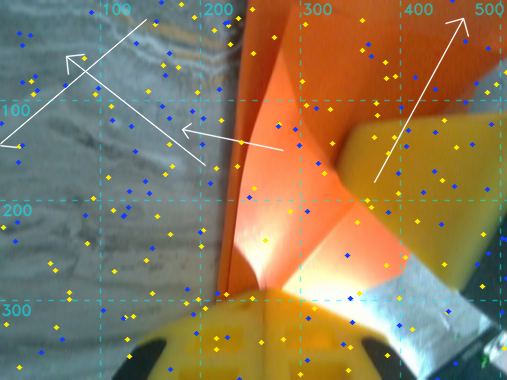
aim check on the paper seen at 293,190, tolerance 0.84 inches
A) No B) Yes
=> A)
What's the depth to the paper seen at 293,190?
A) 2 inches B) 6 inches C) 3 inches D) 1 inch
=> C)
